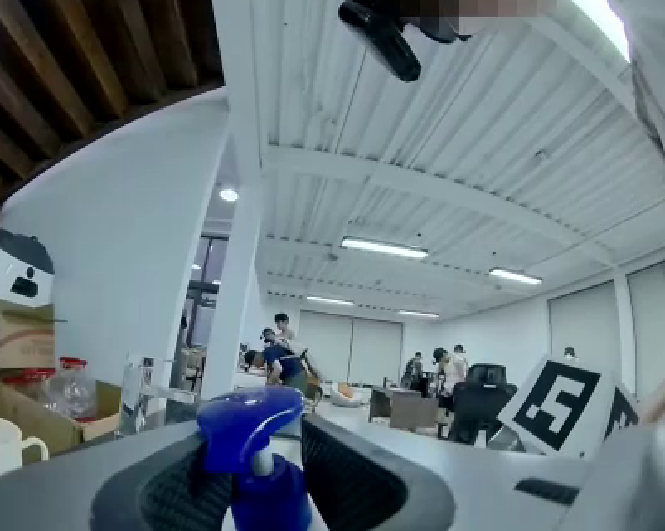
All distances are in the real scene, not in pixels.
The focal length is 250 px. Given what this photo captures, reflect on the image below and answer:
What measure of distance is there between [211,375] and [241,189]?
1756 mm

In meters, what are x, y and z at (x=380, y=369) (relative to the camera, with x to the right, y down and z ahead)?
(1.013, 2.020, 4.799)

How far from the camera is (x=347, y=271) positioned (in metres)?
4.492

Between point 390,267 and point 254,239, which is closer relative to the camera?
point 254,239

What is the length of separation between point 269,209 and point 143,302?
94.34 inches

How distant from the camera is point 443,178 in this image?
2.565 m

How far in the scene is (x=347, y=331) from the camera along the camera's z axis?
16.129 ft

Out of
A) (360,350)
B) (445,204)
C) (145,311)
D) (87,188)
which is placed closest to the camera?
(145,311)

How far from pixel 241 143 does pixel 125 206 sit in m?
1.063

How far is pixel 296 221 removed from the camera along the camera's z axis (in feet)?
11.373

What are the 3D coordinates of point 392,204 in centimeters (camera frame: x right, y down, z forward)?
(71.9, -72.1, 305.6)

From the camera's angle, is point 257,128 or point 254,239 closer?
point 257,128

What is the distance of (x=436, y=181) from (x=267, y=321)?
355.2 cm

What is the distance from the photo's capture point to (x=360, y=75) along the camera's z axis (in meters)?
1.620

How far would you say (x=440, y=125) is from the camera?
1.981 meters

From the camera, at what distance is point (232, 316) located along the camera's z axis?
187.8cm

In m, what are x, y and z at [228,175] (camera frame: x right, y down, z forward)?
(-1.280, -1.194, 2.947)

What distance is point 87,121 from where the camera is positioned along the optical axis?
103.6 centimetres

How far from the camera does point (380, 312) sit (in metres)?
5.110

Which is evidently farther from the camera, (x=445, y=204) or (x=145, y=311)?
(x=445, y=204)

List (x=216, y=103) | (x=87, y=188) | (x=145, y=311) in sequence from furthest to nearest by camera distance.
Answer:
(x=216, y=103), (x=87, y=188), (x=145, y=311)

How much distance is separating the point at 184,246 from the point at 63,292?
30.64 inches

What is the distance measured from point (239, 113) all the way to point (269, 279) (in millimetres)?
3337
